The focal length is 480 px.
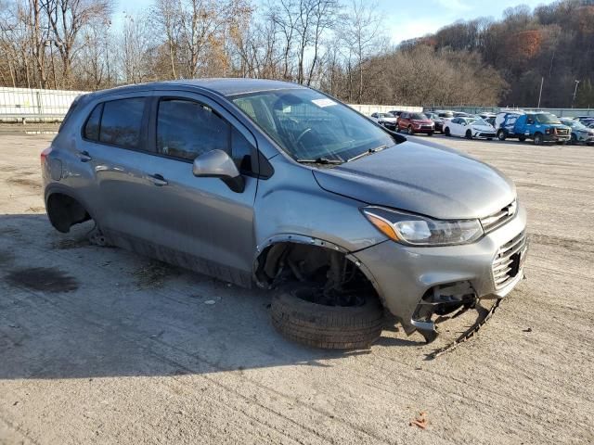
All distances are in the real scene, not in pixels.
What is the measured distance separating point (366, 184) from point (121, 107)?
2.62 meters

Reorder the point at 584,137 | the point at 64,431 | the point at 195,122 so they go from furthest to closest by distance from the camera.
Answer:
the point at 584,137 → the point at 195,122 → the point at 64,431

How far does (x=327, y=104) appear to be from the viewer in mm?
4332

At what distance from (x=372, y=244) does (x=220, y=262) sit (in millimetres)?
1341

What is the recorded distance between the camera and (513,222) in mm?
3232

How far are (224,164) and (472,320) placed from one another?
2.16 metres

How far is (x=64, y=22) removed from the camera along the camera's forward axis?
144ft

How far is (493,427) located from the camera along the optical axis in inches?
97.9

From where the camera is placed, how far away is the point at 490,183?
3305 millimetres

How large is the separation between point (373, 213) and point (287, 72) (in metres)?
41.7

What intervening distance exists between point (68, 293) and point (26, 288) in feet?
1.41

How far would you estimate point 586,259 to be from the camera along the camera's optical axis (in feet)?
16.6

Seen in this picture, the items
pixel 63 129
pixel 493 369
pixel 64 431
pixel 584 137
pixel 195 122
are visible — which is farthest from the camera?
pixel 584 137

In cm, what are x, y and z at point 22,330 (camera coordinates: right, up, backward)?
(-202, -80, -352)

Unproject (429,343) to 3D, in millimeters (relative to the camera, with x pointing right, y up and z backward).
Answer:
(891, -816, -3217)

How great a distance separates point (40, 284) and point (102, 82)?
46.2 m

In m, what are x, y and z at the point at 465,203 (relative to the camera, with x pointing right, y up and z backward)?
(1.03, 0.12, -2.93)

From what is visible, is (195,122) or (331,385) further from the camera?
(195,122)

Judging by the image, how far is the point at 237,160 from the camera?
11.3ft

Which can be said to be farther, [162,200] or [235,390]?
[162,200]

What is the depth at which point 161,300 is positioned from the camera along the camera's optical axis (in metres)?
3.99

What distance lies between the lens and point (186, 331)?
349 cm

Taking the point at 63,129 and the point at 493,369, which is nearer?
the point at 493,369
